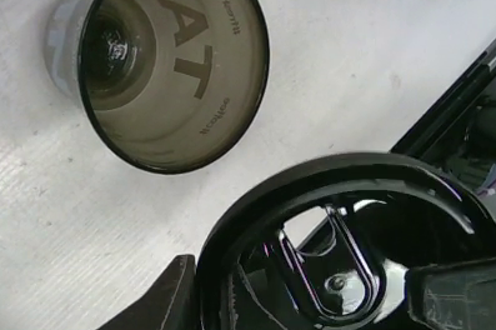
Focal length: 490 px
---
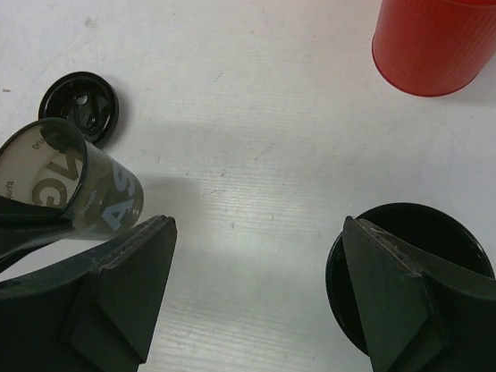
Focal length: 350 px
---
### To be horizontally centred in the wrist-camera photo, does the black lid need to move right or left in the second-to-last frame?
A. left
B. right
A. left

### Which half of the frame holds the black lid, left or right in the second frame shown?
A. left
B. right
A. left

